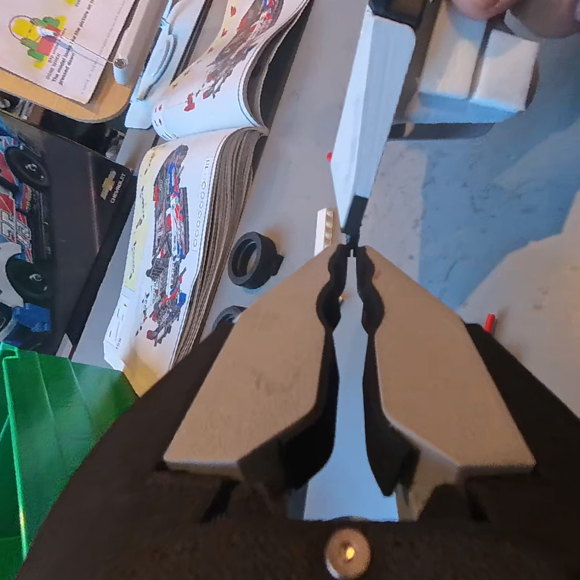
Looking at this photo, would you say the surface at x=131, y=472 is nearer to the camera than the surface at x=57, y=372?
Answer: yes
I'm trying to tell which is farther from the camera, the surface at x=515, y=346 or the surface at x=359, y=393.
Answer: surface at x=359, y=393
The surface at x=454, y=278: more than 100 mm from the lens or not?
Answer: yes
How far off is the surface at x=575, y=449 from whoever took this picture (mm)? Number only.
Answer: 59
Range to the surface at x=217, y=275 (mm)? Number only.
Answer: 342
